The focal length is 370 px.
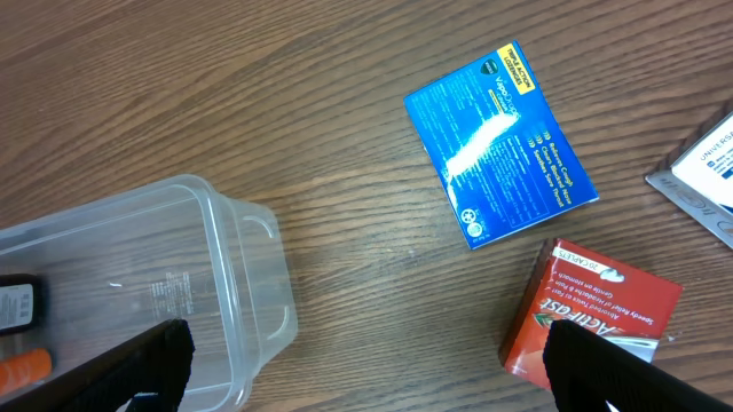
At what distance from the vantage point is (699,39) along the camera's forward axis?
0.239 metres

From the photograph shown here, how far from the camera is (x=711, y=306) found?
227mm

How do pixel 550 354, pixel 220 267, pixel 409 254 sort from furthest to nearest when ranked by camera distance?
pixel 409 254 → pixel 220 267 → pixel 550 354

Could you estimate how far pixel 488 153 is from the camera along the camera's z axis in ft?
0.777

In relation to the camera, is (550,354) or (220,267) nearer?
(550,354)

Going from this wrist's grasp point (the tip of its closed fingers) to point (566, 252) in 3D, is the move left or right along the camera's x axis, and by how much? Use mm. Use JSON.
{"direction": "right", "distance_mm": 121}

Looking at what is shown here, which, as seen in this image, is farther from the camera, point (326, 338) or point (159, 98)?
point (159, 98)

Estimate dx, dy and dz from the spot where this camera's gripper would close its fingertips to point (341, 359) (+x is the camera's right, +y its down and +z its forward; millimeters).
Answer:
(-16, 83, 185)

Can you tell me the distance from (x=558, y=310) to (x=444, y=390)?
0.099m

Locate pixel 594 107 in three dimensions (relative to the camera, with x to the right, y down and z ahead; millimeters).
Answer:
(158, -66, 251)

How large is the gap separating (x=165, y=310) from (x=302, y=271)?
132mm

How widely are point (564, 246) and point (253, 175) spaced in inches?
9.20

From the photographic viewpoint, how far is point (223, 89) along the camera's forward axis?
12.66 inches

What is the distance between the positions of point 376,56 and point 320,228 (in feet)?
0.465

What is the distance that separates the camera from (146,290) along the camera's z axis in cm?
32.6

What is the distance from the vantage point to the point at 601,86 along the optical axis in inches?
9.87

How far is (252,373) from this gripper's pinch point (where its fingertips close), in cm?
14.2

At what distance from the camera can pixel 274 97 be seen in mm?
309

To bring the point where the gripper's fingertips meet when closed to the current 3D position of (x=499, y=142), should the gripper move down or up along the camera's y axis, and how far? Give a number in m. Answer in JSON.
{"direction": "up", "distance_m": 0.074}

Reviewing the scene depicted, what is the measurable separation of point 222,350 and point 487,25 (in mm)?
328

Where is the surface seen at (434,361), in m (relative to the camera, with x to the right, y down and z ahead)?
(0.051, 0.112, 0.264)

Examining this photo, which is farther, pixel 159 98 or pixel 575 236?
pixel 159 98

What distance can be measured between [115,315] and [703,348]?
44.5 centimetres

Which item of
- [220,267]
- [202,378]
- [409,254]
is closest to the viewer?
[220,267]

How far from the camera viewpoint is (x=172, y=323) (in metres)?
0.088

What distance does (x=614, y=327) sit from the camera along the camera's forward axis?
0.210m

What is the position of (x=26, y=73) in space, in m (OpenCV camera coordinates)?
(-0.346, -0.135, 0.380)
